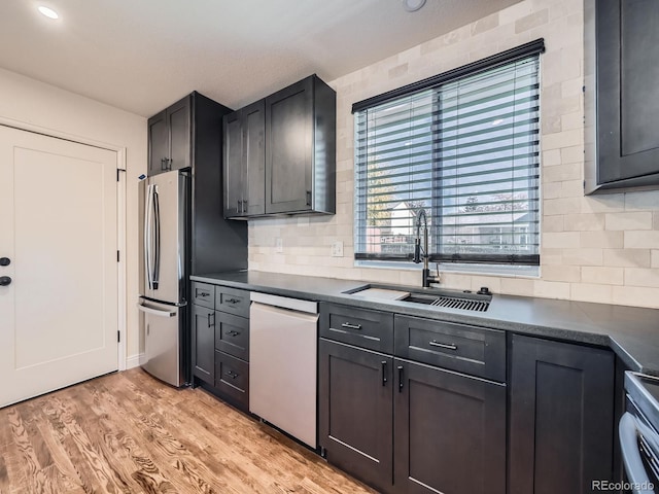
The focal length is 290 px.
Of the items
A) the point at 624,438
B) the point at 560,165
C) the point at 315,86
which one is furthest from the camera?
the point at 315,86

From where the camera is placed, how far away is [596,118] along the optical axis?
1161 millimetres

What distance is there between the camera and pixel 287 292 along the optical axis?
1796mm

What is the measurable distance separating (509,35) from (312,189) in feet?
4.89

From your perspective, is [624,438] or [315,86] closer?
[624,438]

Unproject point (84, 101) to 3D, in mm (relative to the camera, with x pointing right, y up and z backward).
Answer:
(-2220, 1323, -2600)

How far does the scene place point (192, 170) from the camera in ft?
8.28

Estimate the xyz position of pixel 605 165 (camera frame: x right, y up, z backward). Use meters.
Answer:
(1.09, 0.32, -1.12)

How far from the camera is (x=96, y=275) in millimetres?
2674

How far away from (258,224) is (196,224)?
2.04 feet

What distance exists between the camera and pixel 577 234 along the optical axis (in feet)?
4.79

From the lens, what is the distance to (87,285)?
2.62m

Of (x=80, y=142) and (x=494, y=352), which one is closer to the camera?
(x=494, y=352)

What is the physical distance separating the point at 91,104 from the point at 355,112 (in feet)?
8.02

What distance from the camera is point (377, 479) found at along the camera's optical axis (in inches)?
56.9

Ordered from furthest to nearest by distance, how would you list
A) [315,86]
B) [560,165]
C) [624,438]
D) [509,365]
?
[315,86] → [560,165] → [509,365] → [624,438]

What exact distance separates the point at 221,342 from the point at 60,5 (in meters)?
2.28

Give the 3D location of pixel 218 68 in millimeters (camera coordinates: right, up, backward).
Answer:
(-845, 1364, -2186)

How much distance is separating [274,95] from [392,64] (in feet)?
3.12

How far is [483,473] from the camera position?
1154 millimetres

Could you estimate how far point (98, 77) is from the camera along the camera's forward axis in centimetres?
228

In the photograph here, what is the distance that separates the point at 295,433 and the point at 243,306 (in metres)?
0.89

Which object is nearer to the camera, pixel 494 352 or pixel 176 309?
pixel 494 352
